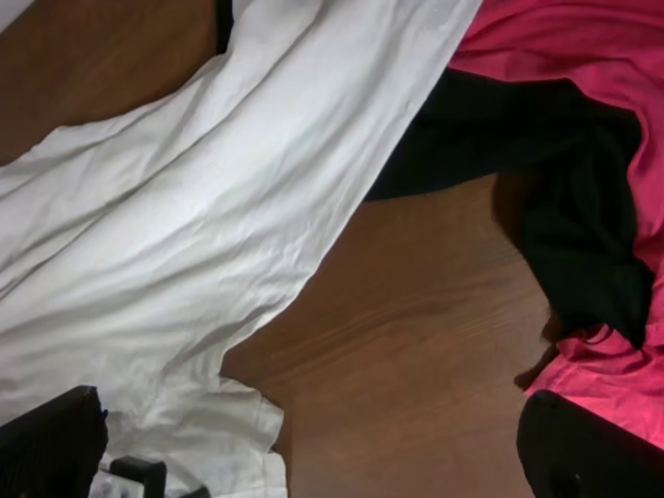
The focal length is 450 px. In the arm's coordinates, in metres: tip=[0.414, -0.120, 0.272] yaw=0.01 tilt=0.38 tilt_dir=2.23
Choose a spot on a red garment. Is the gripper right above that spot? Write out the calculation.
Red garment: at (657, 56)
Where the gripper would land: (395, 248)
Offset right in the picture ≈ 0.159 m
Offset up in the picture ≈ 0.132 m
Picture right, in the arm's axes = (cos(yaw), sin(yaw)) = (cos(0.01), sin(0.01)) = (1.000, 0.010)
Picture up, in the arm's axes = (-sin(yaw), cos(yaw)) = (-0.010, 1.000)
Move = offset right * picture right + offset up * picture up = 0.159 * (1.000, 0.010) + 0.132 * (-0.010, 1.000) = (0.158, 0.134) m
Target = tip + move = (0.414, -0.120) + (0.158, 0.134) = (0.572, 0.014) m
Length of the move = sqrt(0.158^2 + 0.134^2) = 0.207 m
Lined up (within 0.02 m)? 0.207 >= 0.02, so no
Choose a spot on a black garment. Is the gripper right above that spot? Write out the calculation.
Black garment: at (491, 126)
Where the gripper would land: (395, 248)
Offset right in the picture ≈ 0.067 m
Offset up in the picture ≈ 0.093 m
Picture right, in the arm's axes = (cos(yaw), sin(yaw)) = (cos(0.01), sin(0.01)) = (1.000, 0.010)
Picture up, in the arm's axes = (-sin(yaw), cos(yaw)) = (-0.010, 1.000)
Move = offset right * picture right + offset up * picture up = 0.067 * (1.000, 0.010) + 0.093 * (-0.010, 1.000) = (0.066, 0.094) m
Target = tip + move = (0.414, -0.120) + (0.066, 0.094) = (0.480, -0.026) m
Length of the move = sqrt(0.066^2 + 0.094^2) = 0.115 m
Lined up (within 0.02 m)? 0.115 >= 0.02, so no
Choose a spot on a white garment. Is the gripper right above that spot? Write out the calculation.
White garment: at (104, 263)
Where the gripper would land: (395, 248)
Offset right in the picture ≈ -0.272 m
Offset up in the picture ≈ -0.023 m
Picture right, in the arm's axes = (cos(yaw), sin(yaw)) = (cos(0.01), sin(0.01)) = (1.000, 0.010)
Picture up, in the arm's axes = (-sin(yaw), cos(yaw)) = (-0.010, 1.000)
Move = offset right * picture right + offset up * picture up = -0.272 * (1.000, 0.010) + (-0.023) * (-0.010, 1.000) = (-0.272, -0.026) m
Target = tip + move = (0.414, -0.120) + (-0.272, -0.026) = (0.142, -0.146) m
Length of the move = sqrt((-0.272)^2 + (-0.026)^2) = 0.273 m
Lined up (within 0.02 m)? 0.273 >= 0.02, so no
